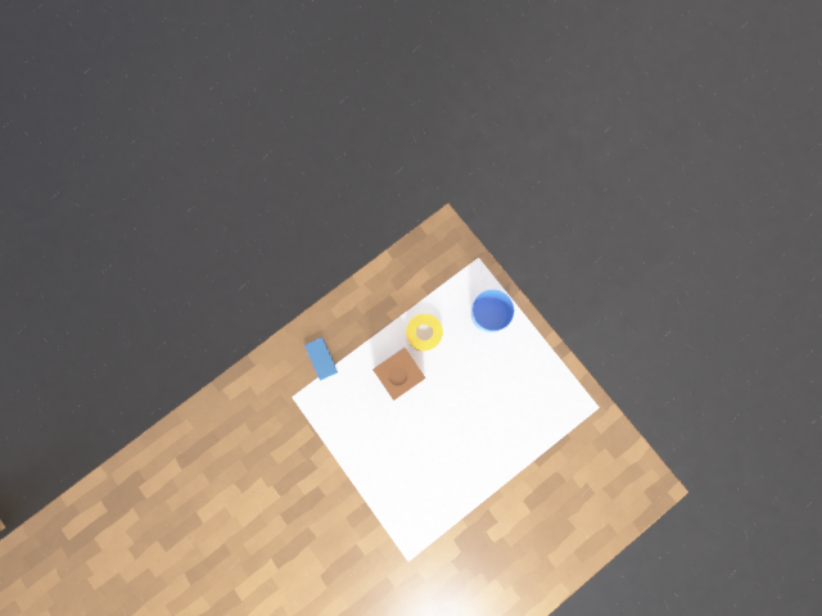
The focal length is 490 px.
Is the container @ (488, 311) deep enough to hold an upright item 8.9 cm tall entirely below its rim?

no

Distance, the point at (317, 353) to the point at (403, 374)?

about 16.7 cm

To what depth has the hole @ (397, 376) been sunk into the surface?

about 0.4 cm

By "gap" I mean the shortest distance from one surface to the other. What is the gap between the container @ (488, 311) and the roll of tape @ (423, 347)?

about 5.5 cm

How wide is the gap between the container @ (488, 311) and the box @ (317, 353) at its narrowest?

about 26.4 cm

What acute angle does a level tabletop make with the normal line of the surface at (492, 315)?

about 90 degrees

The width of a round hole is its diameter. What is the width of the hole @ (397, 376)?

about 3.3 cm

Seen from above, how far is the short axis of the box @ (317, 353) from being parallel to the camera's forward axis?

about 65 degrees

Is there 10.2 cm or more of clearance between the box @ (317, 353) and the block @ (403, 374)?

no

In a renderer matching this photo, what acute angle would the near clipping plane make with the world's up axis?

about 81 degrees

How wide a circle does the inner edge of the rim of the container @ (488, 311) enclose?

about 7.2 cm

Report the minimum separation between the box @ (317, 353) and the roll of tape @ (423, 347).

about 14.1 cm

